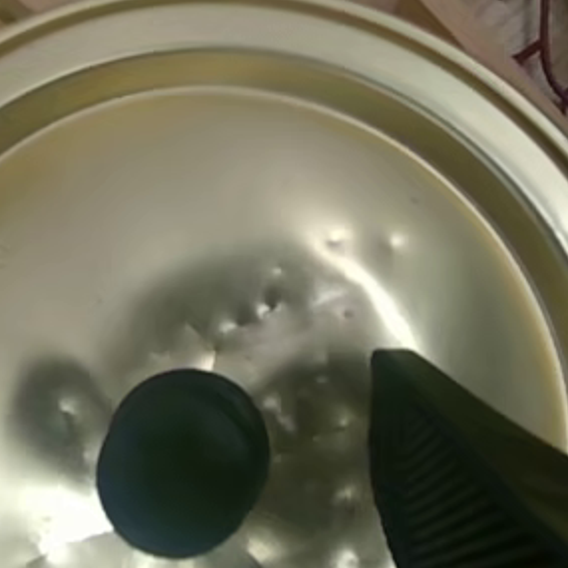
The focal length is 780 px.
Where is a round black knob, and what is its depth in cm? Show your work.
Location: (184, 461)
Edges: (110, 427), (256, 501)
Apparent span = √((256 − 110)² + (501 − 427)²) = 164 px
True span ≈ 2.4 cm
Depth = focal length × true span ÷ apparent span = 780 × 2.4 ÷ 164 = 11.4 cm
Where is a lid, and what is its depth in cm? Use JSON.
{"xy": [254, 186], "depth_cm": 14.7}
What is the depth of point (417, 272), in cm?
14.2
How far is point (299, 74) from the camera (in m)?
0.150
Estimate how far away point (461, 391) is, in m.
0.096
